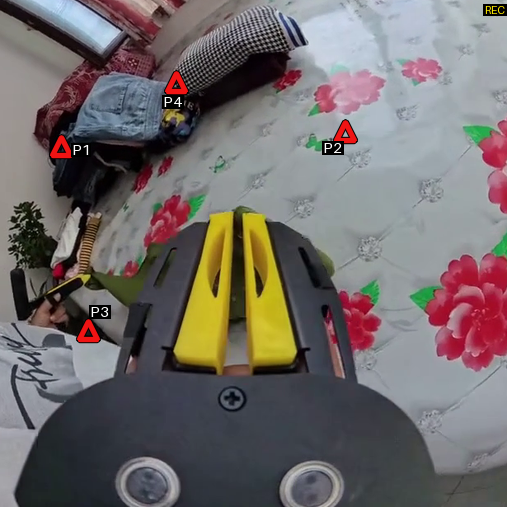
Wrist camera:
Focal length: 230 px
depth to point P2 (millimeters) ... 385
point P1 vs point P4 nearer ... point P4
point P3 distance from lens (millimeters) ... 1531
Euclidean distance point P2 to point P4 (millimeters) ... 551
